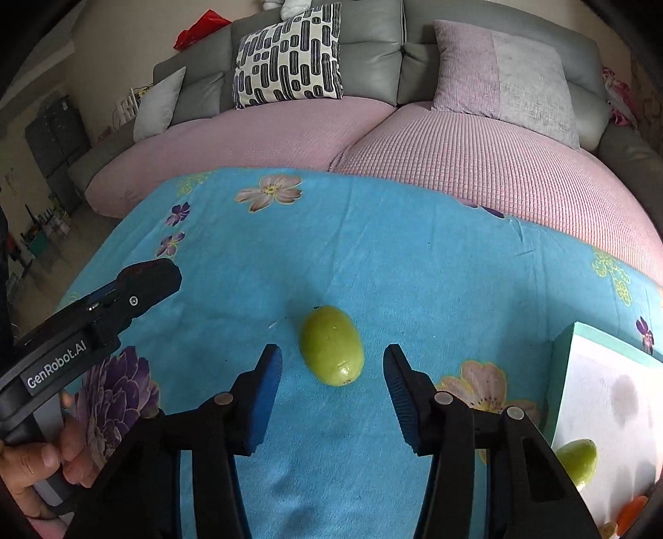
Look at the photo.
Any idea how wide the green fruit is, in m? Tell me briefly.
That'd be about 0.036 metres.
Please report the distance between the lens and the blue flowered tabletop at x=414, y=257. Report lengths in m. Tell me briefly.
0.205 metres or so.
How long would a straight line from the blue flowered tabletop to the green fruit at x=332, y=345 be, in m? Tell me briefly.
It comes to 0.111 metres.
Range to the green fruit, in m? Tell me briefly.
It's about 0.141 metres away.
